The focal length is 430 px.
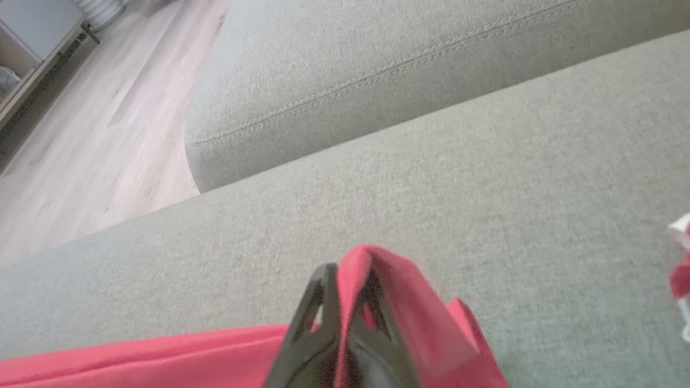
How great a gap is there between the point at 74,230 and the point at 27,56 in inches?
62.65

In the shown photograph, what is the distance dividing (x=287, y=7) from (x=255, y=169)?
0.689 ft

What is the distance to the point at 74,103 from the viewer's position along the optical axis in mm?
2139

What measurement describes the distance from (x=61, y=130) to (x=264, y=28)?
1.853 m

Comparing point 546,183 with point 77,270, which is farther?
point 77,270

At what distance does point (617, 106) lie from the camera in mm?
222

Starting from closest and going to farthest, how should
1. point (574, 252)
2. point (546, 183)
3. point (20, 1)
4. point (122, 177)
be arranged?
point (574, 252) → point (546, 183) → point (122, 177) → point (20, 1)

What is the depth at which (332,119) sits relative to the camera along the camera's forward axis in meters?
0.438

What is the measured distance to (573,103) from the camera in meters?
0.240

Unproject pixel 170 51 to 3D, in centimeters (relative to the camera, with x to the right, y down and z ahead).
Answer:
(-76.1, -61.6, 192.7)

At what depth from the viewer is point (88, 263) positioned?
0.349 meters

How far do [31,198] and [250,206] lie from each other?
1.716 meters

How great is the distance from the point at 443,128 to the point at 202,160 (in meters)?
0.316

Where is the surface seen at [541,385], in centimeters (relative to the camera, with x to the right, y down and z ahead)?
(6.8, 6.6, 14.1)

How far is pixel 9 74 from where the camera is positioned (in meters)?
2.293

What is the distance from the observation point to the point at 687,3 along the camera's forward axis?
363 mm

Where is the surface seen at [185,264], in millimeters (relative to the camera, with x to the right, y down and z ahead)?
(-106, 46, 278)

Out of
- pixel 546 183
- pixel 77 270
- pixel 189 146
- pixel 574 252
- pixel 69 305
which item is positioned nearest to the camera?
pixel 574 252

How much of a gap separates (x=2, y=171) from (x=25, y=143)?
19.4 cm

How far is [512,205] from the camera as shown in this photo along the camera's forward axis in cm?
19.9

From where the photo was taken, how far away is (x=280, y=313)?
0.210 metres

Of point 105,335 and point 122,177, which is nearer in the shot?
point 105,335
